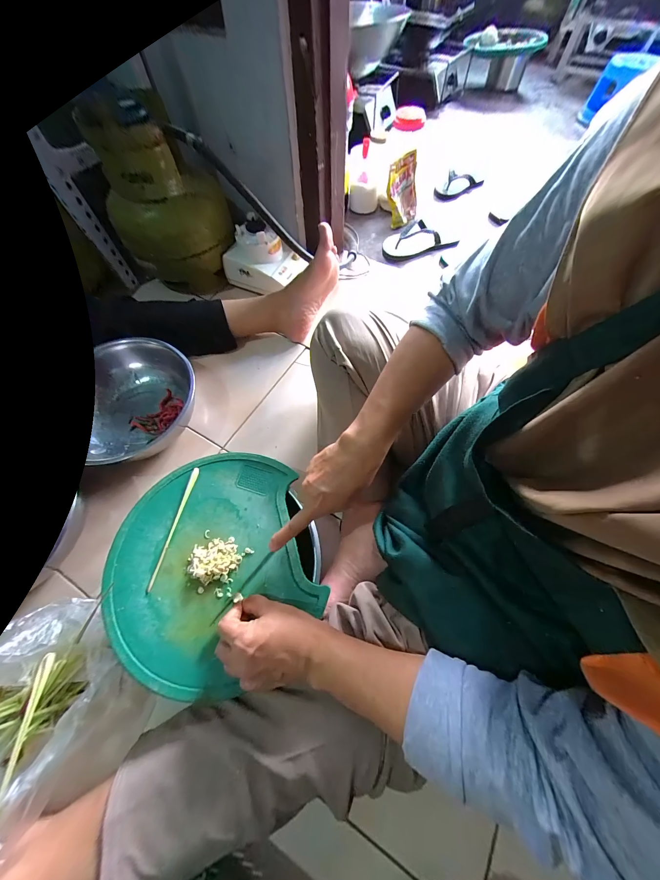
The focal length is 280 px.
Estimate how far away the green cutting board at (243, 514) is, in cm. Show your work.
Endpoints: (215, 454), (214, 700)
True size ≈ 33.2 cm
Size in the image = √((215 − 214)² + (700 − 454)²) = 246 px
Distance from the camera = focal length × true size / size in the image = 280 × 33.2 / 246 = 37.8 cm
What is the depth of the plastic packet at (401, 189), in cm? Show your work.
Endpoints: (401, 155), (401, 228)
True size ≈ 21.5 cm
Size in the image = 228 − 155 = 73 px
Distance from the camera = focal length × true size / size in the image = 280 × 21.5 / 73 = 82.5 cm
